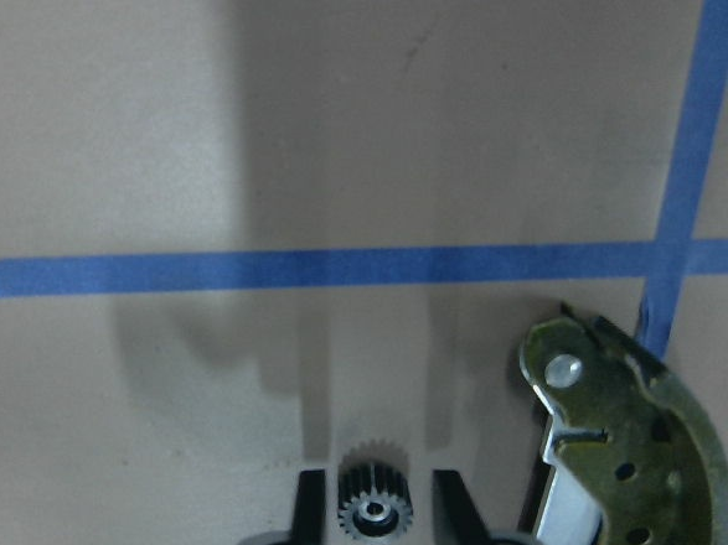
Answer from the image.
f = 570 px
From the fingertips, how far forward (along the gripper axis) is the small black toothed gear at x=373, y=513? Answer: 0.008 metres or so.
